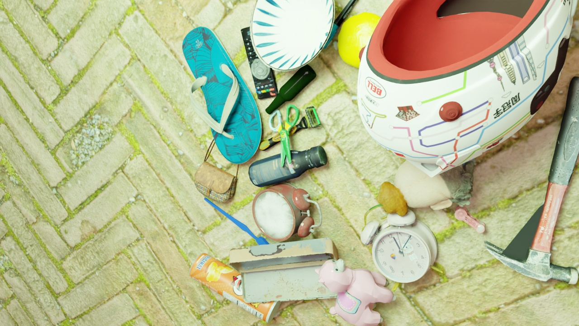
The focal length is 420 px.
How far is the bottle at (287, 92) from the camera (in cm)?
79.9
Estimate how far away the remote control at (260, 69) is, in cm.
81.7
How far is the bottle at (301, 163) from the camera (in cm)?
82.1
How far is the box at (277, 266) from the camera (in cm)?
83.8
